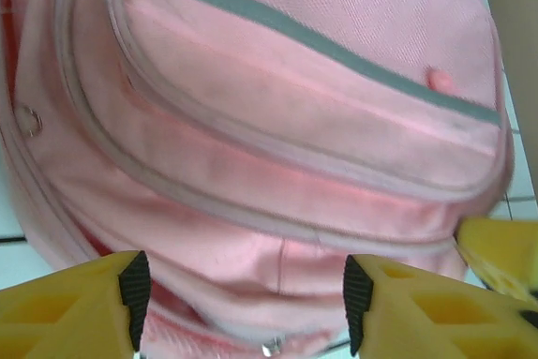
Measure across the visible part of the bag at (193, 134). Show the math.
Real size ≈ 26.9 cm
Endpoints: (0, 134), (507, 134)
Size in the image = 507 - 0 = 507 px
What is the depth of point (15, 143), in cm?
15.6
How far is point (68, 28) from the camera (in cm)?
14.7
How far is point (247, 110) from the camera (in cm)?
15.3
